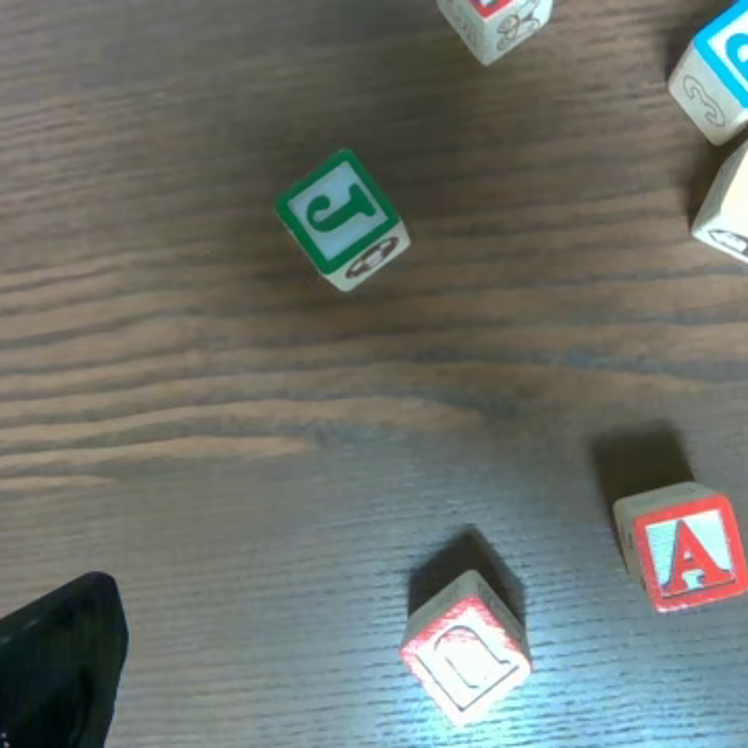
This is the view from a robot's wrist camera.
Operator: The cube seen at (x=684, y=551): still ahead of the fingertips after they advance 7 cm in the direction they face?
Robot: yes
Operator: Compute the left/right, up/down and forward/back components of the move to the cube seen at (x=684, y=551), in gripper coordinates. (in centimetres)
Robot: 7.2 cm right, then 6.2 cm down, then 8.5 cm forward
